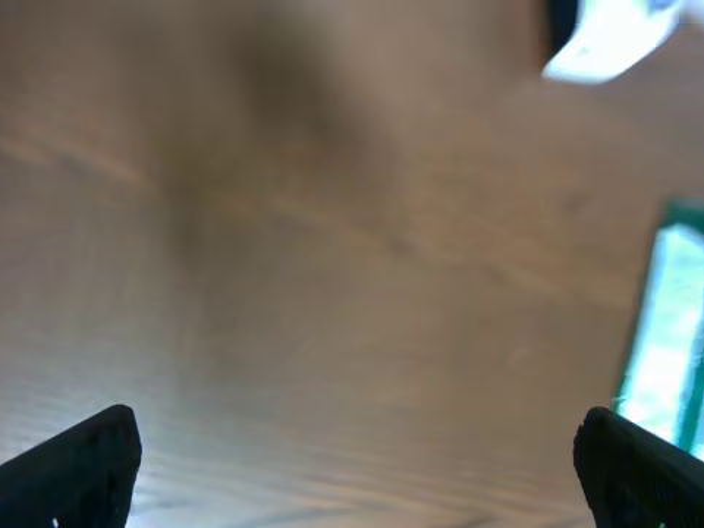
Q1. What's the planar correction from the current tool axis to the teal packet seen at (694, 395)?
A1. right 29.5 centimetres; down 21.0 centimetres

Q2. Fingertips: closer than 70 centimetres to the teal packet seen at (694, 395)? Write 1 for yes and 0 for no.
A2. 1

